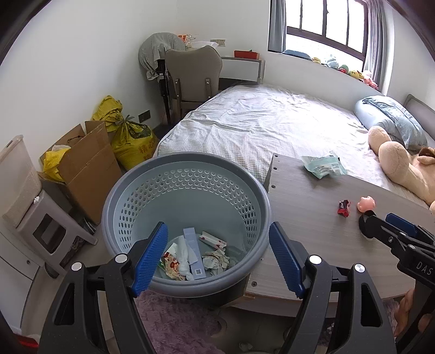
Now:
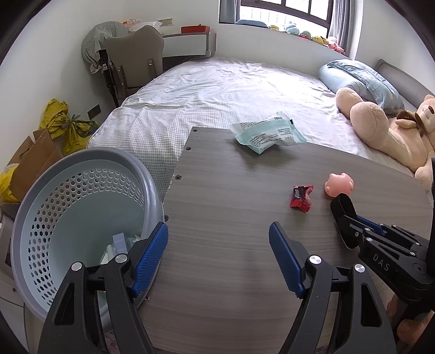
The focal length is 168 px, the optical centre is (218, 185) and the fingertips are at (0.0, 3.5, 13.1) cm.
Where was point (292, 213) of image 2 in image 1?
[338, 217]
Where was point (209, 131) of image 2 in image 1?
[285, 158]
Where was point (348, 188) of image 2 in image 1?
[372, 206]
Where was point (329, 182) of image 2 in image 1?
[360, 202]
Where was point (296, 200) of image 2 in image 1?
[341, 209]
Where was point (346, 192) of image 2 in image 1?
[371, 208]
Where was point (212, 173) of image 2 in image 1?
[291, 186]
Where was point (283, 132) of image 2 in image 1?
[334, 166]
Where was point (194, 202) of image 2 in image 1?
[285, 203]
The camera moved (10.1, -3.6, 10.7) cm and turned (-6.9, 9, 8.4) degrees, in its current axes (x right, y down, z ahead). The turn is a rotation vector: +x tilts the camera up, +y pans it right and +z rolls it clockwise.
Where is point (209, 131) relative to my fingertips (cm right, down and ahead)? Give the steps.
In image 1: (285, 158)
Lens distortion: too large to triangulate
Estimated depth ≈ 27.3 cm
Right of the camera ≈ -1.5 cm
Down from the camera ≈ -9.2 cm
From the fingertips = (right, down, depth) - fingertips = (-1.5, -9.2, 27.3) - (0.0, 3.5, 13.1) = (-1.5, -12.7, 14.2) cm
Is that point where the fingertips would close? no
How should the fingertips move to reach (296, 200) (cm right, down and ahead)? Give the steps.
In image 1: (341, 209)
Lens distortion: large, but it has little effect on this depth
Corrected for the turn = (341, 209) rotated by (6.9, -9, -8.4) degrees = (305, 173)
Parallax in y = 173 - 200 = -27 px
Pixels from centre = 173 - 185 = -12 px
Depth = (focal length × move down - pixels from centre × move ahead) / parallax = (168 × (-3.6) - (-12) × 10.7) / (-27) = (-604.8 - (-128.4)) / (-27) = -476.4 / (-27) = 17.6 cm
Right of the camera ≈ 8.9 cm
Down from the camera ≈ 1.7 cm
From the fingertips = (right, down, depth) - fingertips = (8.9, 1.7, 17.6) - (0.0, 3.5, 13.1) = (8.9, -1.8, 4.5) cm
Is that point where the fingertips would close? no
